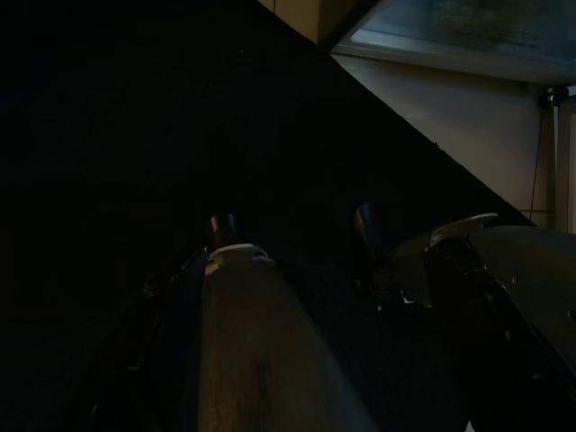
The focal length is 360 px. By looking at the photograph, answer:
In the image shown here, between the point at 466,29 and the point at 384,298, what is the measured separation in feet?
1.707

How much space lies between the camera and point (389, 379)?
737mm

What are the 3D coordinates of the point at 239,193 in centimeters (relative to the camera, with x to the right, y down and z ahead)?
(-9.3, -4.2, 66.7)

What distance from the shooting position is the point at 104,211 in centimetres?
62.2

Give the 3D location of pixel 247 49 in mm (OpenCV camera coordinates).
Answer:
(-79, -307, 662)

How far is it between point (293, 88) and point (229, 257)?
52.5 cm

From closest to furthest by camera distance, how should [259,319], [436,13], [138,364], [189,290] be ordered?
[138,364] → [189,290] → [259,319] → [436,13]

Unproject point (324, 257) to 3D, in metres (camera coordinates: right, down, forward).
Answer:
(0.066, 0.081, 0.696)

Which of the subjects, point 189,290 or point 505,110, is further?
point 505,110

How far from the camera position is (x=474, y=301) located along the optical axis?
8.0cm

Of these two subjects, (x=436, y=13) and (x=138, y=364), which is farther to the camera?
(x=436, y=13)

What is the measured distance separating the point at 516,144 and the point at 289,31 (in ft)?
1.872

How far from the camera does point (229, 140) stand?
26.12 inches

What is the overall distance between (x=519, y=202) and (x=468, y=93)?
27.9 cm

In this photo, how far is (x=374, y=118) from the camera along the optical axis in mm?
720

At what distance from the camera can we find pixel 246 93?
66.7 centimetres

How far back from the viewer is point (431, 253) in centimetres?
10.4

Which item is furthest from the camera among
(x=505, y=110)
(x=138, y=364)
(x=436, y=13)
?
(x=505, y=110)

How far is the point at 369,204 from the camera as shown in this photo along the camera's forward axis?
71.1 cm

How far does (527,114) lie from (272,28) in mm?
612

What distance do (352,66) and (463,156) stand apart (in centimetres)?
31.8

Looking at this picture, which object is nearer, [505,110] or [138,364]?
[138,364]

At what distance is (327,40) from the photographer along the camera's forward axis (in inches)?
25.15
